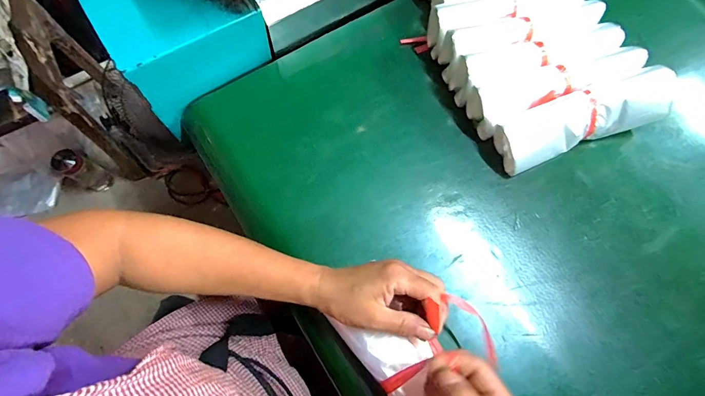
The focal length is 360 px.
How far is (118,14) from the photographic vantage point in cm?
40.5

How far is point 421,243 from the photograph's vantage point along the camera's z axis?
415 millimetres

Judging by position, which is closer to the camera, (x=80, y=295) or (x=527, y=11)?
(x=80, y=295)

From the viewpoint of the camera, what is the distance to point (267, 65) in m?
0.483

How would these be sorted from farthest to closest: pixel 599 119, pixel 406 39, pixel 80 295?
pixel 406 39
pixel 599 119
pixel 80 295

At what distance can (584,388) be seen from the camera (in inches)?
14.52

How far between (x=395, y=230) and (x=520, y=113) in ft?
0.658

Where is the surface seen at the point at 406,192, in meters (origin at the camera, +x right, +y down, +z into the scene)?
(0.065, -0.007, 0.437)

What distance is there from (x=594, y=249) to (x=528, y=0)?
31.3 cm

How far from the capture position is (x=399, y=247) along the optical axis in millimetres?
411

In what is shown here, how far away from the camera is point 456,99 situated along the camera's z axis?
0.469 meters

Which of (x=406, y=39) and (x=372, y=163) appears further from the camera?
(x=406, y=39)

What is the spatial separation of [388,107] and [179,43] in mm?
254

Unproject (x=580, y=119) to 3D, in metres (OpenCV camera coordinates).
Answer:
(0.265, -0.091, 0.421)

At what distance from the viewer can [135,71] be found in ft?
1.276

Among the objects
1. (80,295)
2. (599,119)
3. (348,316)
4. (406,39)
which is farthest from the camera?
(406,39)

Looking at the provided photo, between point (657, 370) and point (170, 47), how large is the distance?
2.022ft

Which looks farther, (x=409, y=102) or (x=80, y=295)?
(x=409, y=102)

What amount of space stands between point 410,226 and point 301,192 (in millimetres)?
136

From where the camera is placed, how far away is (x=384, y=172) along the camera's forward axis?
44.6 cm

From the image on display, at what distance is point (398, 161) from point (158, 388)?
330mm

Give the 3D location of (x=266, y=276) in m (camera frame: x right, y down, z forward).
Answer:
(-0.079, 0.072, 0.332)

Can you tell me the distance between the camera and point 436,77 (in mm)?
483
